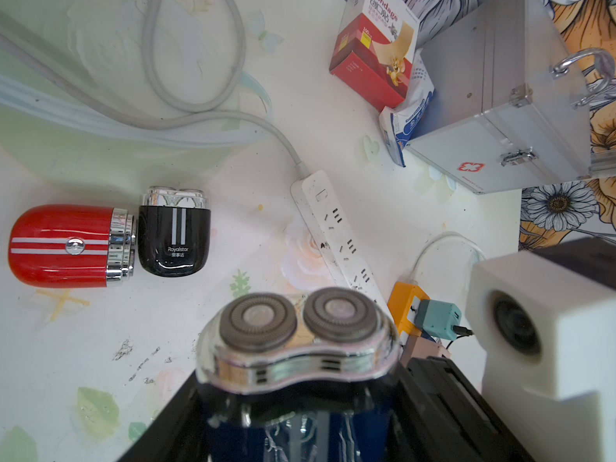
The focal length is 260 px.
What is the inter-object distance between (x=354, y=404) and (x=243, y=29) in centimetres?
34.0

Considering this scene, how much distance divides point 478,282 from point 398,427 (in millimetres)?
52

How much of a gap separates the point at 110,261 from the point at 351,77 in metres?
0.334

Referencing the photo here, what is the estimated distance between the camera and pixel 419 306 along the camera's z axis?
15.09 inches

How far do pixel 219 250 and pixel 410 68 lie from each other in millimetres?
349

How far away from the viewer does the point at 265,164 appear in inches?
11.55

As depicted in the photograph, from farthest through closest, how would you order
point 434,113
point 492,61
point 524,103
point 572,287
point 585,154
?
1. point 585,154
2. point 434,113
3. point 492,61
4. point 524,103
5. point 572,287

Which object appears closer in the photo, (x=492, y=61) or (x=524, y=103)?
(x=524, y=103)

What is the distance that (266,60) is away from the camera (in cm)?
29.8

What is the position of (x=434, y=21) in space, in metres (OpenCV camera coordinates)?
(0.195, -0.305, 0.404)

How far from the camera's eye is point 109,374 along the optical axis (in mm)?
212

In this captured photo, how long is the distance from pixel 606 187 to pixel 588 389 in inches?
31.24

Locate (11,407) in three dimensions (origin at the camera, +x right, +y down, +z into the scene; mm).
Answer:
(-208, 116, 181)

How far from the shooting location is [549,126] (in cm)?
32.6

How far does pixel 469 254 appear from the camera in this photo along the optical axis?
1.730 feet

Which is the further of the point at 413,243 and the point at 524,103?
the point at 413,243

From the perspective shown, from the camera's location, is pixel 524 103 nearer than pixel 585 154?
Yes

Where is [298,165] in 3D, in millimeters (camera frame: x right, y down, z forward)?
(-12, -72, 305)

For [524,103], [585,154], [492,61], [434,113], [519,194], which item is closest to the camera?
[524,103]

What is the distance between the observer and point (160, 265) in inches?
8.15

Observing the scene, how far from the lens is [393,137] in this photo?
0.364 meters

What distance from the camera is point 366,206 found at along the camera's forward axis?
0.378 m

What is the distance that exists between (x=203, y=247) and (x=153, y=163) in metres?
0.086
